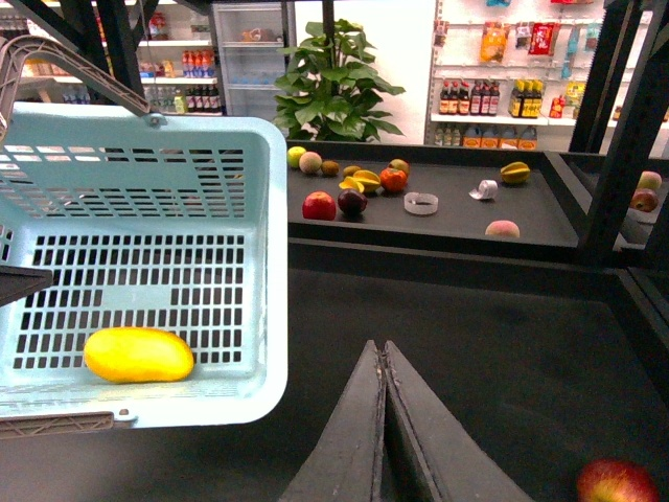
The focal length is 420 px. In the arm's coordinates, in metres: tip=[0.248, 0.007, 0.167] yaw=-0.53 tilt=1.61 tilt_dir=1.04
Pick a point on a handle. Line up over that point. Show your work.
Handle: at (24, 47)
Spot straight below the gripper: below the image
Offset right in the image ≈ -0.213 m
Offset up in the image ≈ 0.229 m
Image right, in the arm's axes = (cos(yaw), sin(yaw)) = (cos(-0.53), sin(-0.53)) = (0.863, -0.506)
Image up, in the arm's axes = (-sin(yaw), cos(yaw)) = (0.506, 0.863)
Move = offset right * image right + offset up * image up = -0.213 * (0.863, -0.506) + 0.229 * (0.506, 0.863) = (-0.068, 0.305) m
New position = tip + move = (0.248, 0.007) + (-0.068, 0.305) = (0.180, 0.312) m
Length of the move = sqrt((-0.068)^2 + 0.305^2) = 0.312 m
Lined up before moving (within 0.02 m)? 0.312 >= 0.02, so no
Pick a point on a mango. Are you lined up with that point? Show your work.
Mango: at (121, 355)
Spot straight below the gripper: below the image
Offset right in the image ≈ -0.238 m
Offset up in the image ≈ 0.258 m
Image right, in the arm's axes = (cos(yaw), sin(yaw)) = (cos(-0.53), sin(-0.53)) = (0.863, -0.506)
Image up, in the arm's axes = (-sin(yaw), cos(yaw)) = (0.506, 0.863)
Move = offset right * image right + offset up * image up = -0.238 * (0.863, -0.506) + 0.258 * (0.506, 0.863) = (-0.075, 0.343) m
New position = tip + move = (0.248, 0.007) + (-0.075, 0.343) = (0.173, 0.350) m
Length of the move = sqrt((-0.075)^2 + 0.343^2) = 0.351 m
Lined up (within 0.02 m)? 0.351 >= 0.02, so no
